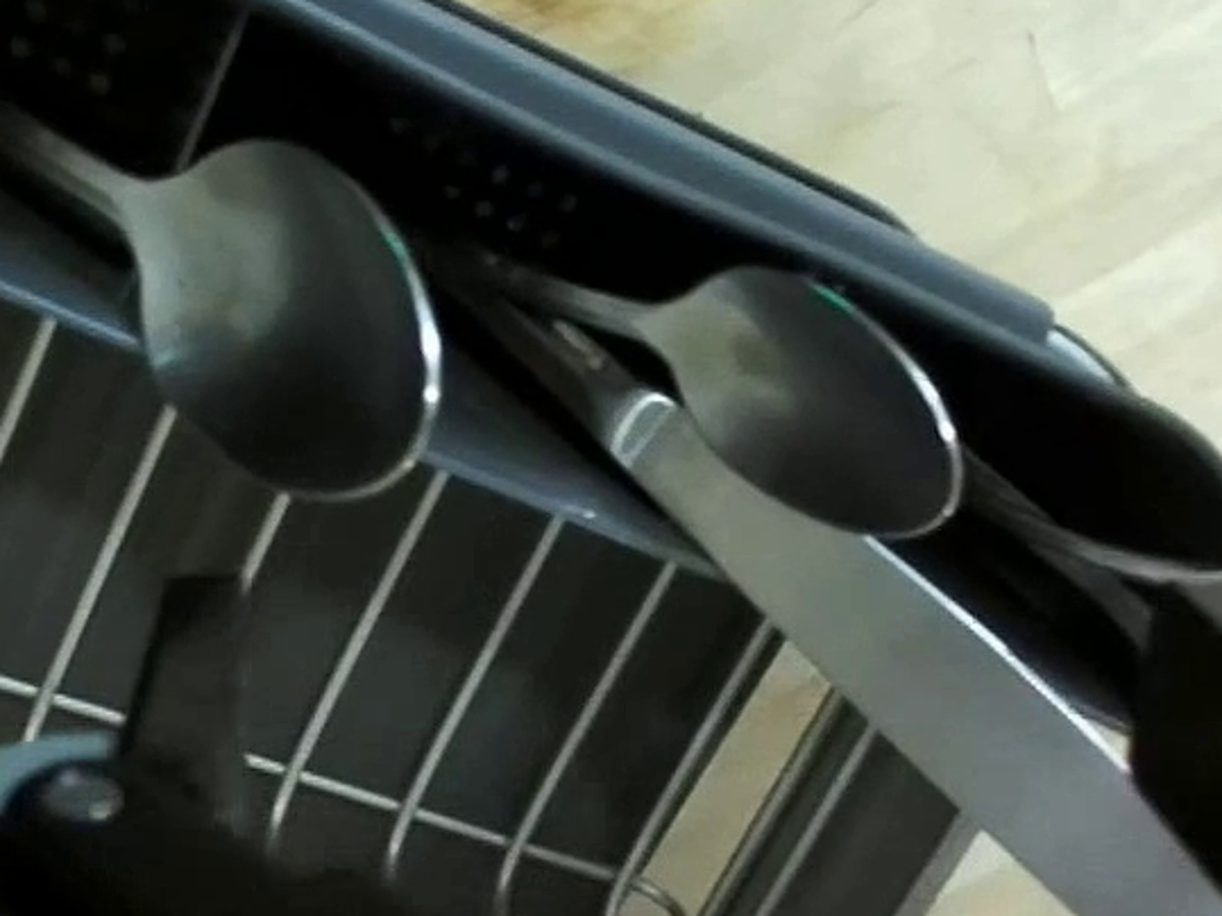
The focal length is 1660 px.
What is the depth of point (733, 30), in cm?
39.3
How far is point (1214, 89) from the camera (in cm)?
41.8
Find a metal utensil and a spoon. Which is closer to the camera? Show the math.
Metal utensil: at (808, 397), depth ≈ 23.8 cm
Spoon: at (284, 300), depth ≈ 21.1 cm
Compare the depths: 21.1 < 23.8
Closer to the camera: spoon
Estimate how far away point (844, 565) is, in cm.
23.1
